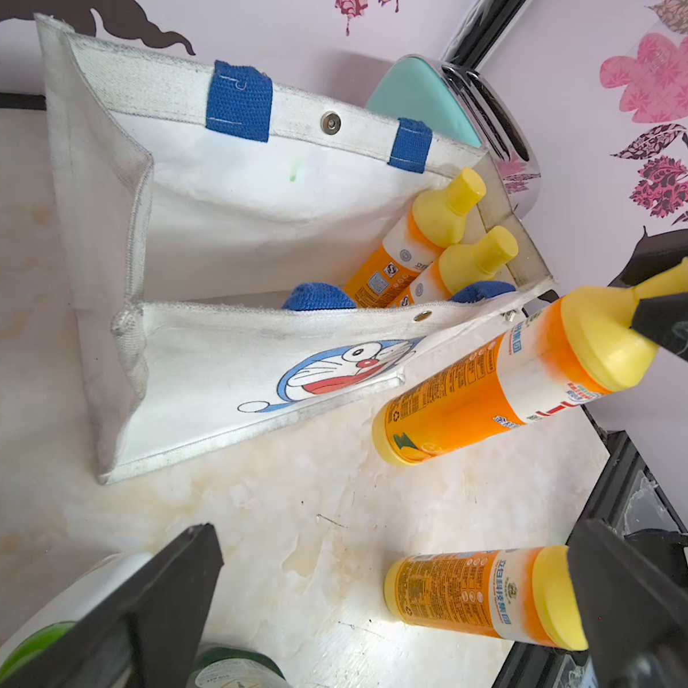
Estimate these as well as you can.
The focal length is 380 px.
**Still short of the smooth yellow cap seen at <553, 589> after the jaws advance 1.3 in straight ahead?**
Yes.

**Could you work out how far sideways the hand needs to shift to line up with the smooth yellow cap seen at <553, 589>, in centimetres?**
10.2 to the right

